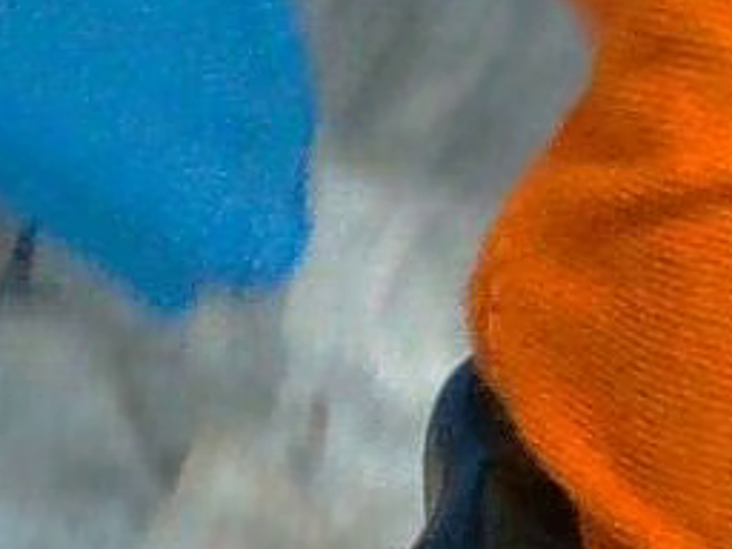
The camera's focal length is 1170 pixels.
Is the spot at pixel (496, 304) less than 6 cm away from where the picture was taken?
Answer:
no
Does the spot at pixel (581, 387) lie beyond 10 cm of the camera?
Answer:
no
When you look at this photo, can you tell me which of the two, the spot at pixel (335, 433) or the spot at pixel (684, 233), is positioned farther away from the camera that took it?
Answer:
the spot at pixel (335, 433)
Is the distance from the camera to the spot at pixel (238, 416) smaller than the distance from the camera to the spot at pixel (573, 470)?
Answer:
no
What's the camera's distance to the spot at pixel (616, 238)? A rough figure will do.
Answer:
roughly 6 cm
